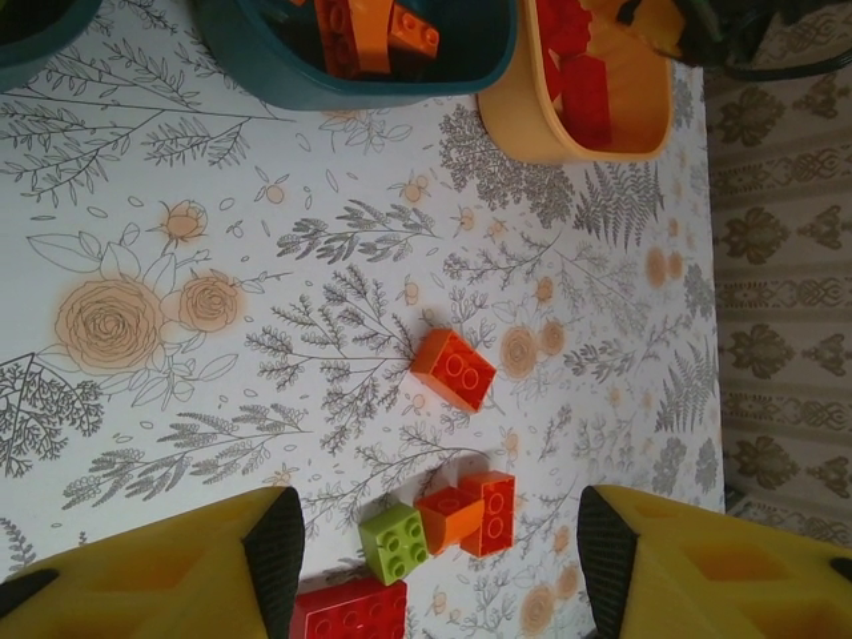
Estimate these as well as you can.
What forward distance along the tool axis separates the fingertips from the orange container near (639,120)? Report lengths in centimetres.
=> 36.1 centimetres
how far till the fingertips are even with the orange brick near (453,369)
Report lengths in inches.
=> 7.9 inches
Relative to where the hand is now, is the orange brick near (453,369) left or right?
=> right
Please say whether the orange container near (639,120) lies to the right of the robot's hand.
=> yes
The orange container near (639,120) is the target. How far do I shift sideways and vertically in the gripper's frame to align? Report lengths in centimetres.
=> right: 16.0 centimetres; up: 3.7 centimetres
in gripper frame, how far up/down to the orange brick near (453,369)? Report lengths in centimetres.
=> down: 9.1 centimetres
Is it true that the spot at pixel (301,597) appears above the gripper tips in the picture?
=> no
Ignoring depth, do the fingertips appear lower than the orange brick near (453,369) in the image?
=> yes
